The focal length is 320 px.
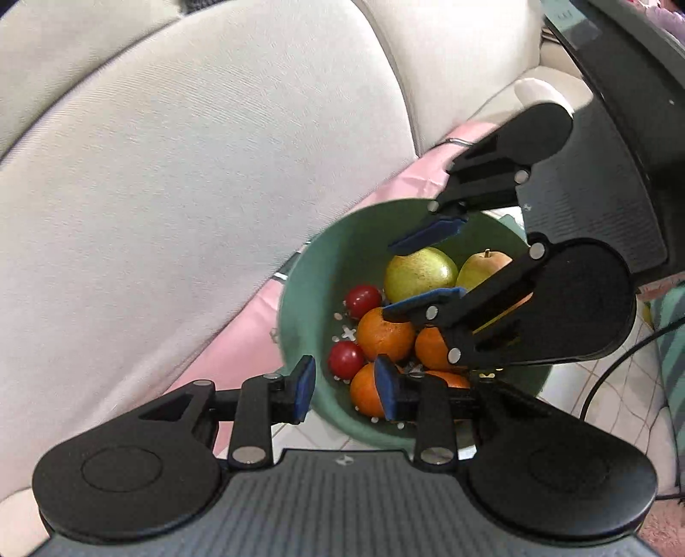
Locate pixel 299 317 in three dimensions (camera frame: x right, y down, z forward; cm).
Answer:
(-2.8, 2.1, 20.8)

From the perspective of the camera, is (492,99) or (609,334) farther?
(492,99)

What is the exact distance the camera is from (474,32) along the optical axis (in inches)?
18.19

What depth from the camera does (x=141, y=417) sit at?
0.07 m

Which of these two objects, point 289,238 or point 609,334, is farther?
point 289,238

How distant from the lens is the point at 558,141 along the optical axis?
3.69 inches

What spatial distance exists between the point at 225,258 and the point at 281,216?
0.271 feet

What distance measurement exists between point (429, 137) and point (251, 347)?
38.4 centimetres

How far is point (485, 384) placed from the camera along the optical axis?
0.313 feet

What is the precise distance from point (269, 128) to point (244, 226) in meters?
0.12

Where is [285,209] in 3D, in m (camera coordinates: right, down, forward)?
(-0.069, -0.090, 0.368)

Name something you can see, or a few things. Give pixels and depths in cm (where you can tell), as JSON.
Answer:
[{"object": "green bowl", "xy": [308, 279], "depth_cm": 21.8}, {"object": "black cable", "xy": [614, 366]}, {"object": "cream sofa cushion", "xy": [193, 193], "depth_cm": 29.2}]

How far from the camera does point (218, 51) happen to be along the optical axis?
0.845 feet

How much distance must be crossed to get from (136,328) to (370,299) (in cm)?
25.6

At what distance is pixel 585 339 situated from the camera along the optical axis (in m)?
0.07

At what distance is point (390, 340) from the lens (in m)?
0.20

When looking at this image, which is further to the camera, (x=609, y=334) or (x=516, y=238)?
(x=516, y=238)

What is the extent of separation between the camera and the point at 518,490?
0.04 m
